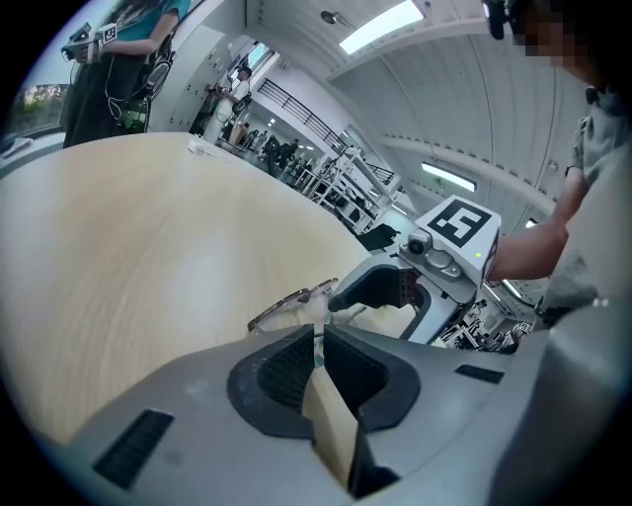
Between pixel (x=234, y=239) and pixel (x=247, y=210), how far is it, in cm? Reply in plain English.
The direct distance between pixel (x=247, y=210) and pixel (x=234, y=239) works out to 11.5 centimetres.
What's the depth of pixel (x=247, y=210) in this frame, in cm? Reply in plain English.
Pixel (x=247, y=210) sits 27.4 centimetres from the camera.
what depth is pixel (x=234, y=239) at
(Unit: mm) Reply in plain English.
The distance between the lens and pixel (x=234, y=239) is 185 millimetres.
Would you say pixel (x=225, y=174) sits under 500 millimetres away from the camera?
yes
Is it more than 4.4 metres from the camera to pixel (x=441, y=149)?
no
